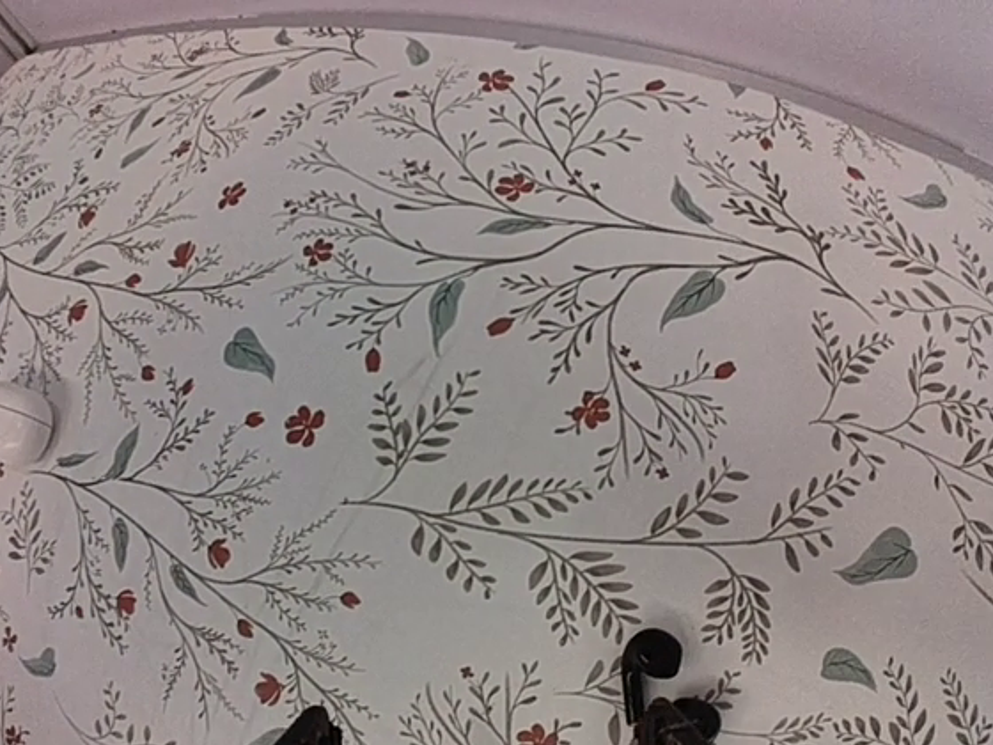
Input: how much distance between gripper fingers and the dark earbud at (655, 655)
Output: about 9.4 centimeters
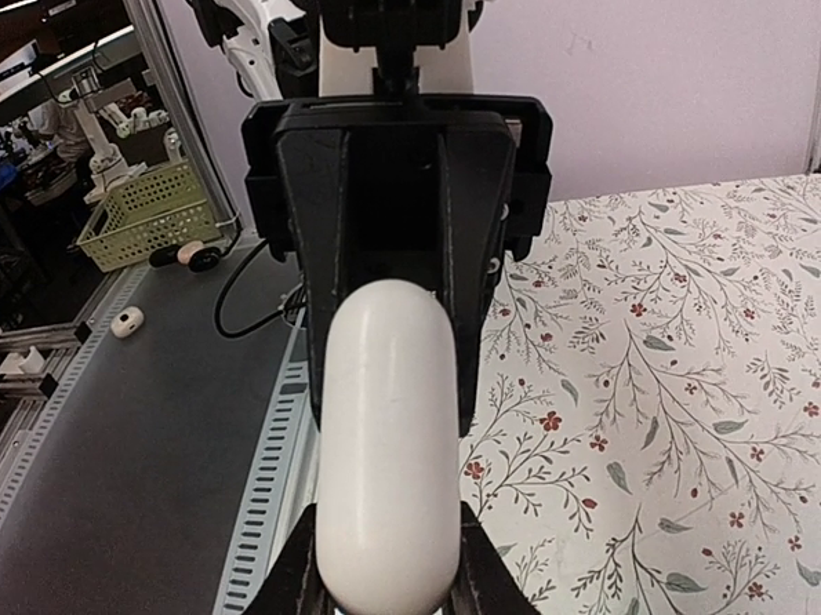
Input: how much distance between gripper fingers and the floral cloth at (642, 450)
Output: about 31.5 centimeters
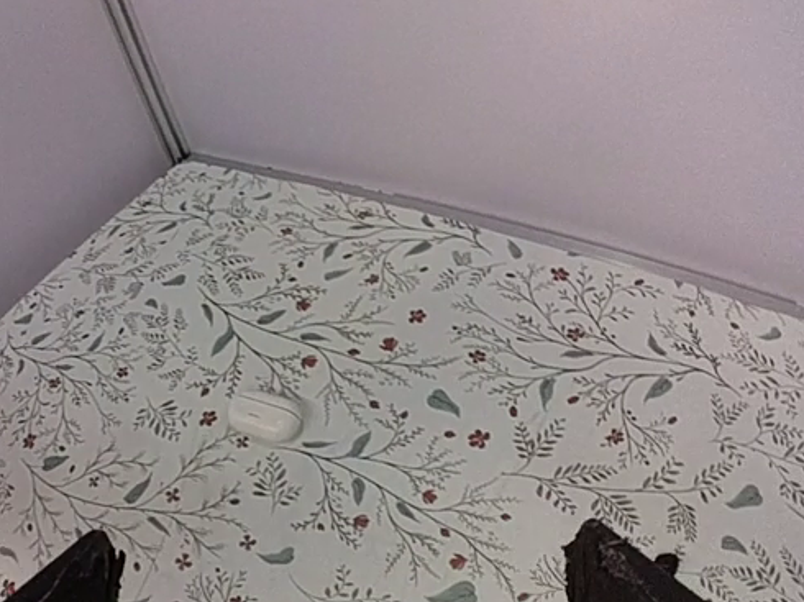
Input: how much distance between gripper fingers and the small white pebble-shaped case at (264, 417)
Output: about 36.0 centimeters
